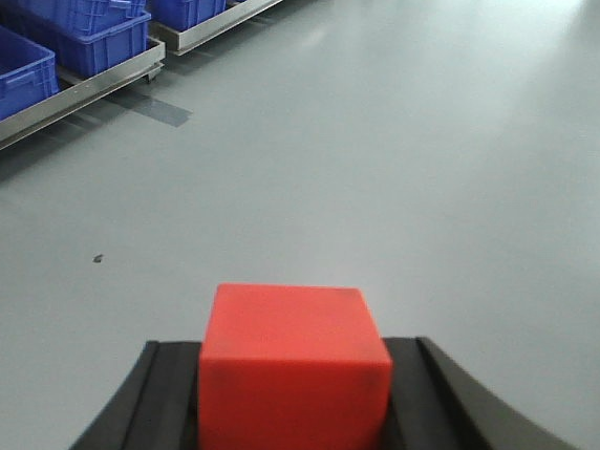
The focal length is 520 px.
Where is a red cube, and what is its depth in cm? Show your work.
Location: (296, 365)
Opposite edges: (199, 393), (388, 393)
Apparent span = 388 − 199 = 189 px
Actual span ≈ 3.6 cm
Depth = focal length × actual span / apparent span = 520 × 3.6 / 189 = 9.9 cm
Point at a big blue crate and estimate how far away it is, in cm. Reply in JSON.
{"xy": [11, 82], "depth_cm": 162.5}
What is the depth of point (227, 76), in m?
2.426
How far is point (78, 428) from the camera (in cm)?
114.3
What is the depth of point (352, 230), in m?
1.651
